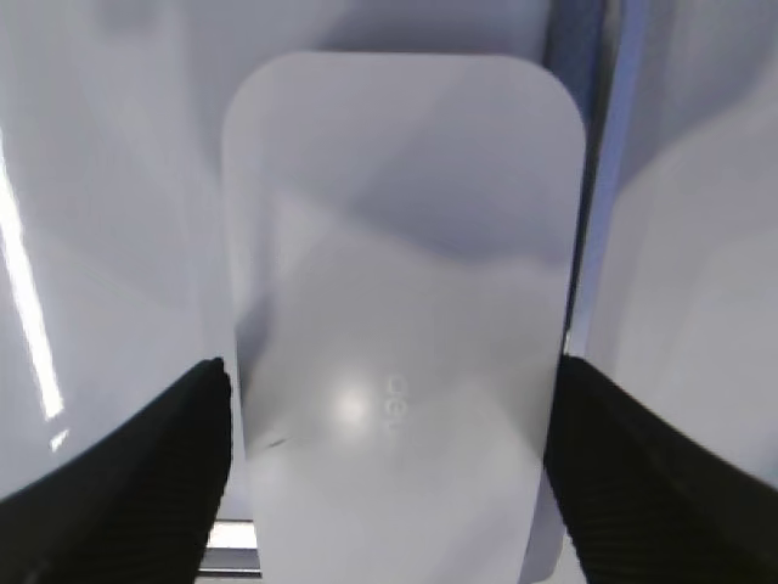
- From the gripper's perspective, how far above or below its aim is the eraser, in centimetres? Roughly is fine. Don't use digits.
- Up two centimetres
